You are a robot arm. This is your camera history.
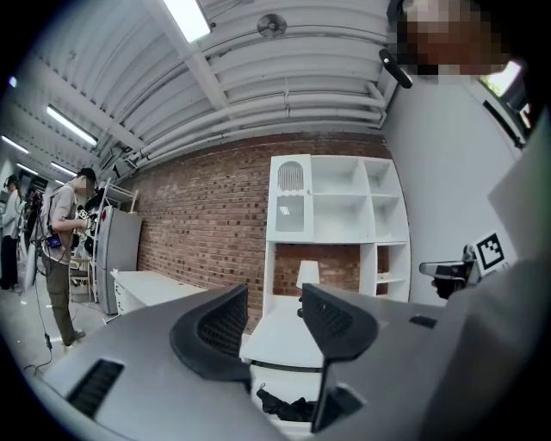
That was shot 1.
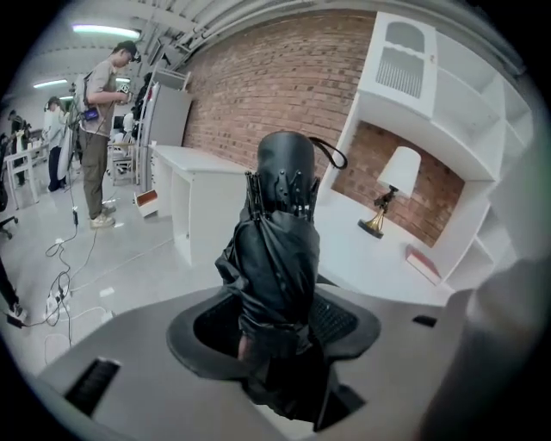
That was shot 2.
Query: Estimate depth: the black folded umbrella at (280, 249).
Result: Close to 88 millimeters.
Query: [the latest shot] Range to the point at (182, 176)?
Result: The point at (182, 176) sits about 598 millimeters away.
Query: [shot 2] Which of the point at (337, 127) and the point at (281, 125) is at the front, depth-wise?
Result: Going with the point at (337, 127).
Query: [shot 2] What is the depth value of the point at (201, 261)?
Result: 920 millimeters, roughly.
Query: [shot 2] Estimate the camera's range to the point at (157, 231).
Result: It's 1056 millimeters away.
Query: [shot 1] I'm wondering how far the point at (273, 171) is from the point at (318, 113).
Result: I'd say 868 millimeters.
